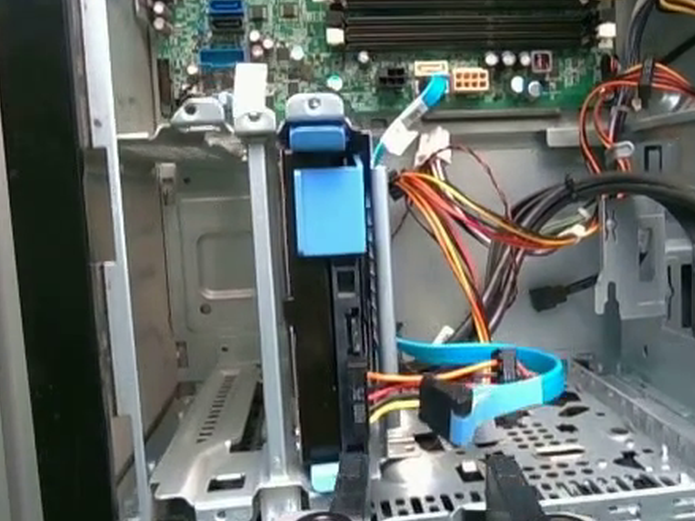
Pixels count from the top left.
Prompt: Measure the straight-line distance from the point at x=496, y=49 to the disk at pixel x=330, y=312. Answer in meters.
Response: I get 0.196 meters.

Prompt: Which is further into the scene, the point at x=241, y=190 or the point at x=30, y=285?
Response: Farther: the point at x=241, y=190

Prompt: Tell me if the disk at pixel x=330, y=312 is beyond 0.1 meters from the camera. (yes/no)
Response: yes

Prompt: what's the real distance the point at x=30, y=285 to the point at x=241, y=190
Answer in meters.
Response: Best guess: 0.176 meters.

